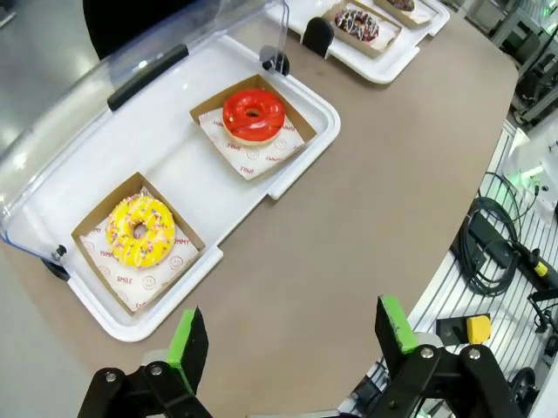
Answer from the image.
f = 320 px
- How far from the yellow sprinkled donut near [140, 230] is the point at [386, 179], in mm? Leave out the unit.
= 372
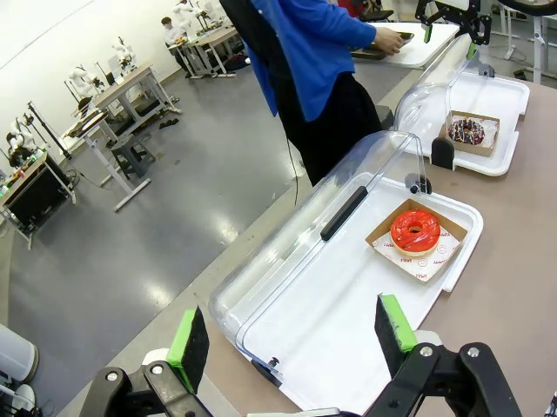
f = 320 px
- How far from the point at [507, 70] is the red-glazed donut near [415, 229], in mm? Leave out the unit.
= 2879
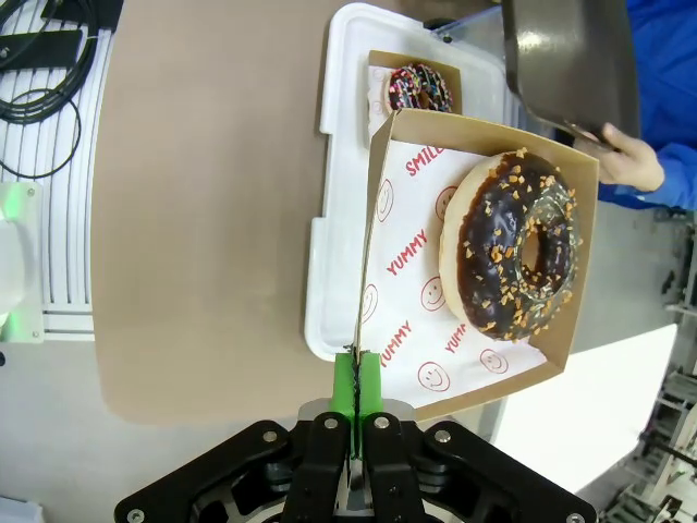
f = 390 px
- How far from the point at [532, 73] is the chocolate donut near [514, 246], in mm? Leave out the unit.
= 249
